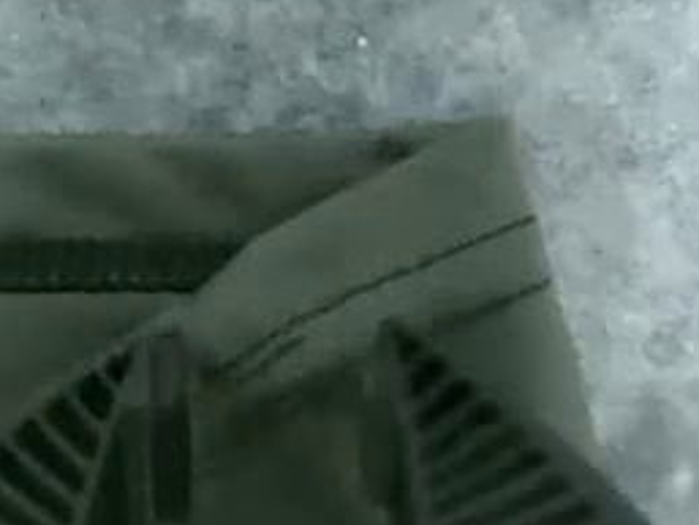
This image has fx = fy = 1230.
I want to know how far pixel [534, 1] is from the camera.
Answer:
15.1 centimeters
Tell me how far into the scene pixel [697, 9] sits, measured from the camera.
Answer:
15.3 centimeters
Estimate depth: pixel [591, 395].
Answer:
15.5 centimeters
Give the depth of pixel [314, 85] relative to the camera.
Answer:
14.9 centimeters
If I'm looking through this camera, how far away is pixel [694, 175]?
Answer:
15.4 centimeters
